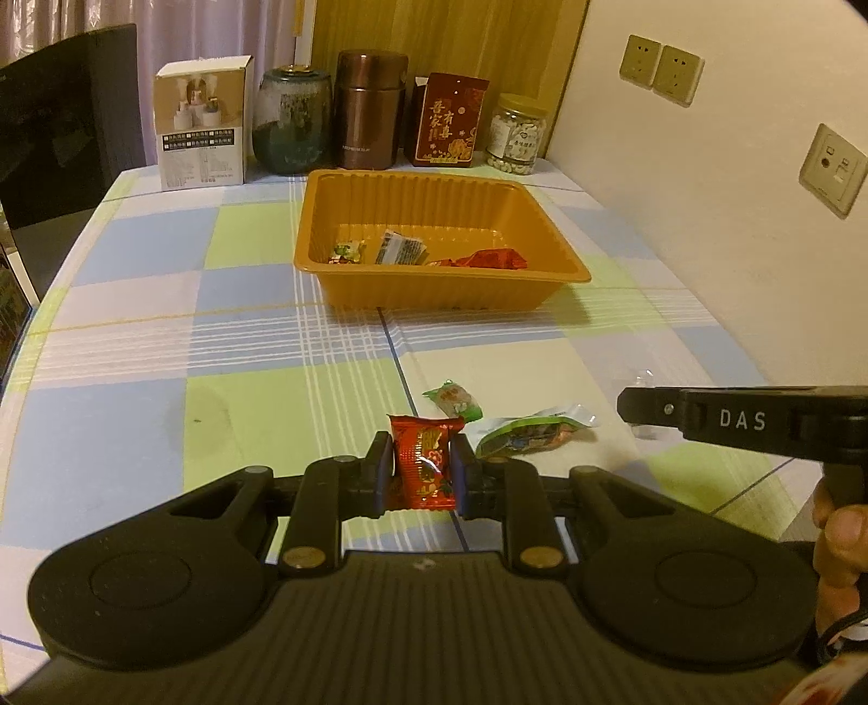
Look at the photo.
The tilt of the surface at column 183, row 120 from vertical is 0 degrees.
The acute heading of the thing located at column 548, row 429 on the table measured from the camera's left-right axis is 17 degrees.
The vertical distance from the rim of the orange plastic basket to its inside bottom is 62 millimeters.
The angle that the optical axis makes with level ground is 46 degrees.
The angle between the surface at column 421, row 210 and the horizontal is 76 degrees.
